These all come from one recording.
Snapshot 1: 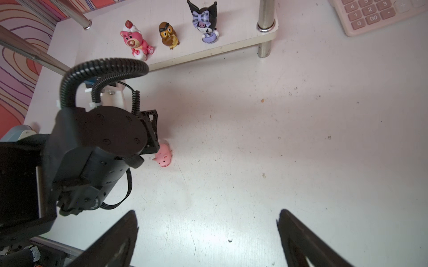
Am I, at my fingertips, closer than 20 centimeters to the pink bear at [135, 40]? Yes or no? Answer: no
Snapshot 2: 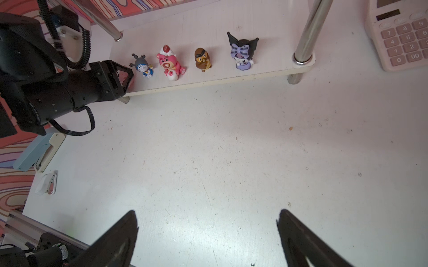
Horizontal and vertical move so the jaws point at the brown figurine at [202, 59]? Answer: 1.0 centimeters left / 7.8 centimeters up
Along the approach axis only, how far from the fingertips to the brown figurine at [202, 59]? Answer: 26.3 centimeters
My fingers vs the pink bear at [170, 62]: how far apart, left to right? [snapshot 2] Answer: 7.8 centimeters left
